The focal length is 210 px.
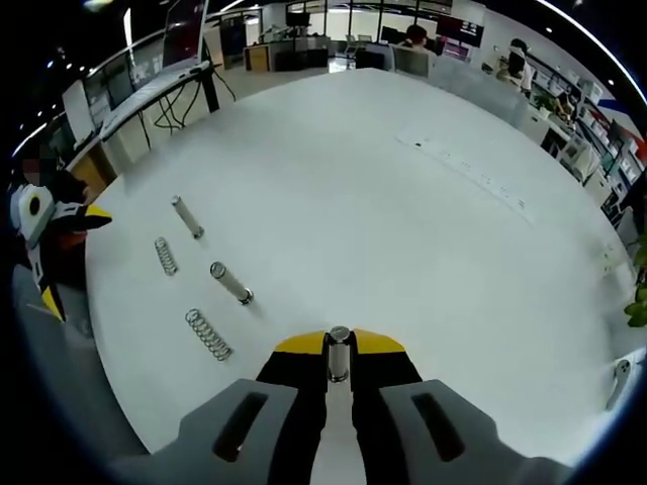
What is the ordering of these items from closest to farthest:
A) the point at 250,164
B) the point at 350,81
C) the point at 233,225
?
1. the point at 233,225
2. the point at 250,164
3. the point at 350,81

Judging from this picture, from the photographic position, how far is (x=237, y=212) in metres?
0.230

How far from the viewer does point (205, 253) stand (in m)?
0.198

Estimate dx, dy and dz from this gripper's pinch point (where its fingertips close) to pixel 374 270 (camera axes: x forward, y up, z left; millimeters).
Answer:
(65, 32, -35)

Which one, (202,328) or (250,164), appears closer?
(202,328)

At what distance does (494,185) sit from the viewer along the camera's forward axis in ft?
0.907

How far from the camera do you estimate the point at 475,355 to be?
0.139 metres

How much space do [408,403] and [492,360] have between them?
17.0 cm

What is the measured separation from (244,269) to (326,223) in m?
0.094

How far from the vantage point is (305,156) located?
29.4 centimetres

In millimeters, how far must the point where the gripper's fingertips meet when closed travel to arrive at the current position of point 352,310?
46

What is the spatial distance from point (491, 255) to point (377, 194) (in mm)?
159

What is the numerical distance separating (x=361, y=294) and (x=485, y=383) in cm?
15.2

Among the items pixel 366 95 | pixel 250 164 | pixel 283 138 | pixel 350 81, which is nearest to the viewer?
pixel 250 164

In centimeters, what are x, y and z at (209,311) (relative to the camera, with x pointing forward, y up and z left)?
(16.3, -6.7, 11.1)

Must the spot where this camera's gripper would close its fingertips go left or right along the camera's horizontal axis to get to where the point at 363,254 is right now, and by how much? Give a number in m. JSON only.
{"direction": "right", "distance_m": 0.026}

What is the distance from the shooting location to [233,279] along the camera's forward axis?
0.473 ft

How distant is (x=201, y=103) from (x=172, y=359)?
3.186 metres

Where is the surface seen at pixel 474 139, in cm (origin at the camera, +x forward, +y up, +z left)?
(37.0, 22.3, -32.4)

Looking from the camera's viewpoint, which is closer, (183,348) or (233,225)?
(183,348)

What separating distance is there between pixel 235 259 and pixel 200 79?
0.596m

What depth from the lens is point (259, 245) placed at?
8.09 inches

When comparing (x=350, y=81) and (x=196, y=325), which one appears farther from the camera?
(x=350, y=81)

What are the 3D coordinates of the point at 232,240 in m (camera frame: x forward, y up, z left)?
(0.207, -0.003, 0.105)

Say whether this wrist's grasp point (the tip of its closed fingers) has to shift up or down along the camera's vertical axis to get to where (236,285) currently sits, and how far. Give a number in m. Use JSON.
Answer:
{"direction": "up", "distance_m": 0.025}

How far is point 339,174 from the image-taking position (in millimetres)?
269

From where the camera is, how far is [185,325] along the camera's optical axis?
15.2 centimetres
